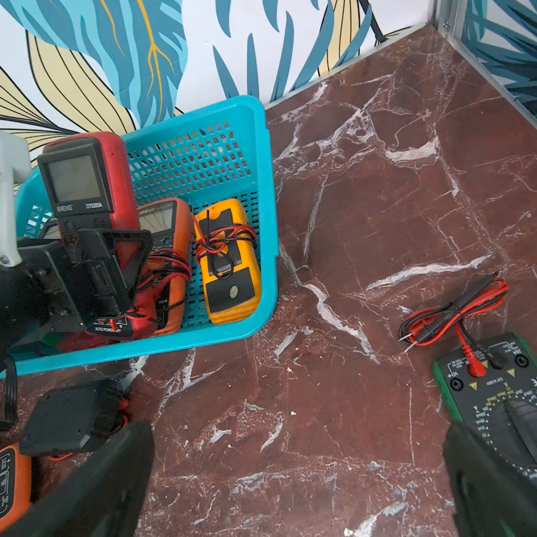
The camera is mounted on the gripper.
Query: Which word wrongly describes where the red-and-black multimeter at pixel x=78, y=181 is relative to the green multimeter at pixel x=521, y=427, right or left?
Result: right
Query: If the green multimeter at pixel x=521, y=427 were moved to exactly where the orange multimeter at pixel x=168, y=233 is, would it look bigger in the photo?
Result: no
Query: In a horizontally flipped copy of this photo, which side would the orange multimeter at pixel x=168, y=233 be on compared with the red-and-black multimeter at pixel x=78, y=181, left or right?
Result: left
Query: If I pad the canvas so the green multimeter at pixel x=521, y=427 ends up centred, which side needs the extra padding, left or right?
Result: right
Query: Seen from the camera, to align the gripper with the orange multimeter at pixel x=168, y=233, should I move the orange multimeter at pixel x=168, y=233 left or right?
Result: right
Query: Pulled directly away from the camera, would the orange multimeter at pixel x=168, y=233 lead the way ahead of the green multimeter at pixel x=521, y=427?
Result: yes
